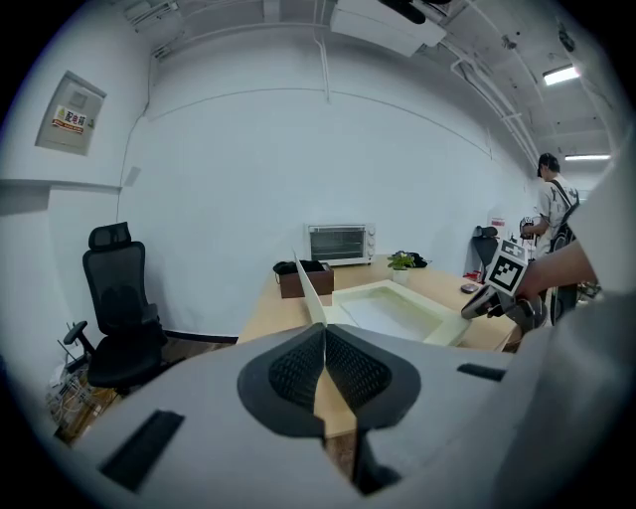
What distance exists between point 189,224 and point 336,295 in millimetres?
1189

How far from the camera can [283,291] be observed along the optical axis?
1.736 ft

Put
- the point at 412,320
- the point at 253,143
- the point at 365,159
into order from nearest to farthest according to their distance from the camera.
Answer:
the point at 412,320 < the point at 253,143 < the point at 365,159

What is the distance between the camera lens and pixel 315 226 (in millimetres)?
790

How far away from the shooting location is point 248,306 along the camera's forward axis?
110.7 cm

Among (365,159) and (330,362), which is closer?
(330,362)

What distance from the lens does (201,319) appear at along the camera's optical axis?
3.489ft

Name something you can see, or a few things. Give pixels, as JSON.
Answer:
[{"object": "cover", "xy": [310, 288]}]

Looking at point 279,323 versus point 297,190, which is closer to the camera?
point 279,323

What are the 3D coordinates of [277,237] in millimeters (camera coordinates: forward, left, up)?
(1046, 301, 105)

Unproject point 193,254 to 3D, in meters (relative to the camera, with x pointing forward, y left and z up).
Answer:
(0.964, 0.984, -0.026)

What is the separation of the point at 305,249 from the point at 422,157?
1378mm

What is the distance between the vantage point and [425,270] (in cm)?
76.4

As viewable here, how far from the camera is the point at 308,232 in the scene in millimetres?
792

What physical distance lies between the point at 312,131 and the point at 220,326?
176.4 cm

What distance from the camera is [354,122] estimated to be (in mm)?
958

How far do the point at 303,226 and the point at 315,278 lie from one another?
1.199 ft

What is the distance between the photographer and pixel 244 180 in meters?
0.934
